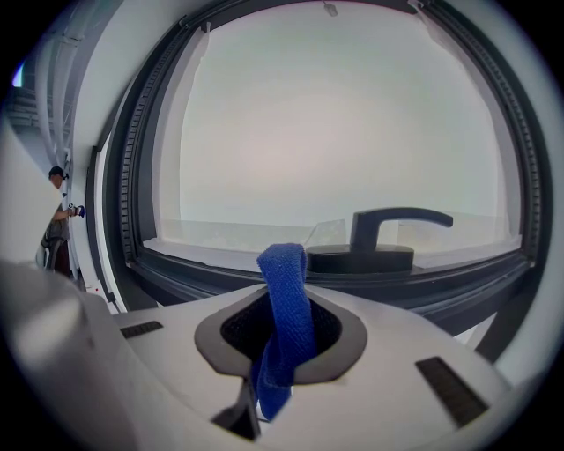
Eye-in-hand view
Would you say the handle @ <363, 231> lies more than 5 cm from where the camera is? Yep.
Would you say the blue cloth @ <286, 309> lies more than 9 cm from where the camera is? Nope.
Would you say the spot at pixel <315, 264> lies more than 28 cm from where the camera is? Nope.
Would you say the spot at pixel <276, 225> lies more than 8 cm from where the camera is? Yep.
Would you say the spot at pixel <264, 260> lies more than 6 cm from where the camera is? Yep.
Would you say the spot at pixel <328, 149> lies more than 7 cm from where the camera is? Yep.
